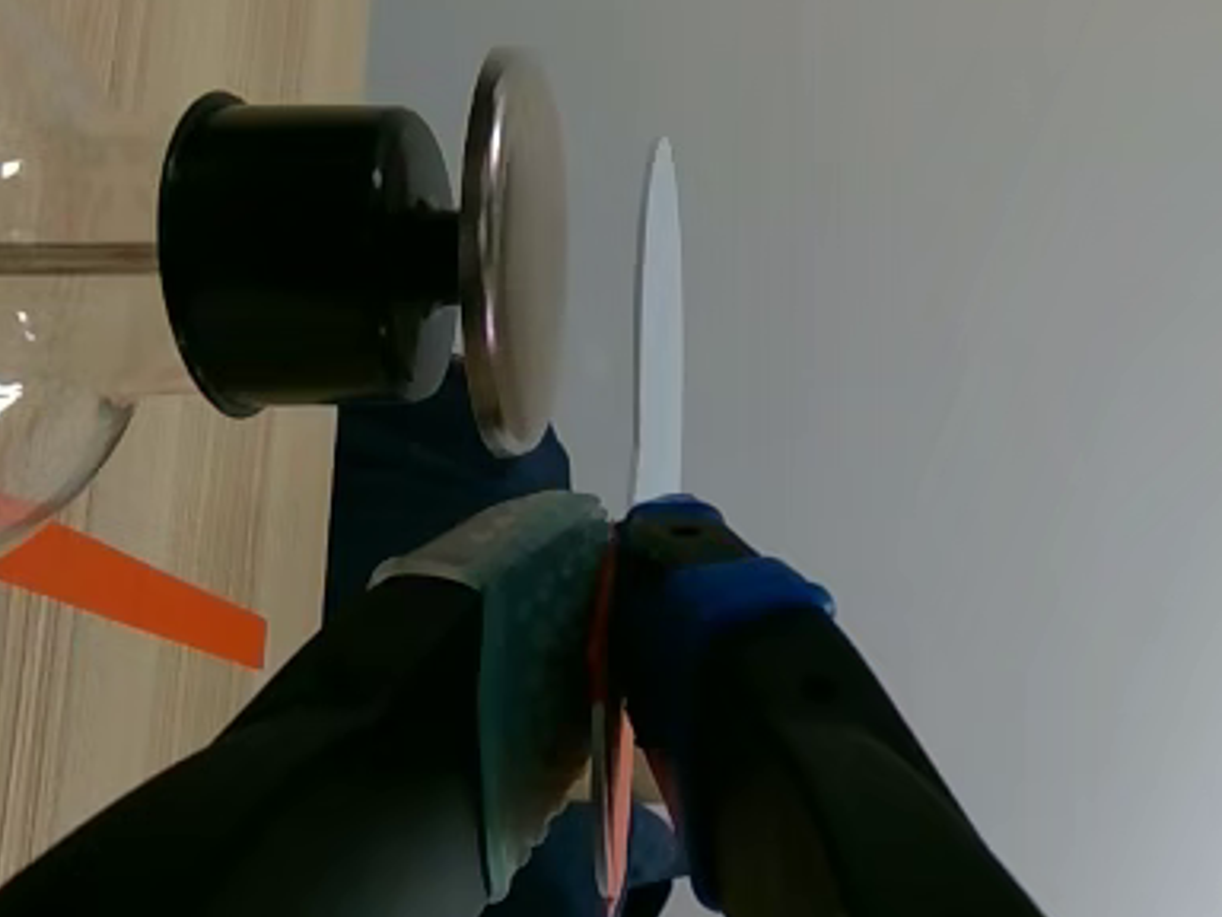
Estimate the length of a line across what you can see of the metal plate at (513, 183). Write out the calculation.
Real size ≈ 4.4 cm
Edges: (512, 52), (512, 453)
Size in the image = 453 - 52 = 401 px
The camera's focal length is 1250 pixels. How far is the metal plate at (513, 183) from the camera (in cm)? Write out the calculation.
Depth = focal length × real size / size in the image = 1250 × 4.4 / 401 = 13.7 cm
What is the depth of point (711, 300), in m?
0.891
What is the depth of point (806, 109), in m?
0.823
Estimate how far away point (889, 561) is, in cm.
100.3
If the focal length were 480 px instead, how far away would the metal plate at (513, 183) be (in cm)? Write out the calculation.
Depth = focal length × real size / size in the image = 480 × 4.4 / 401 = 5.3 cm
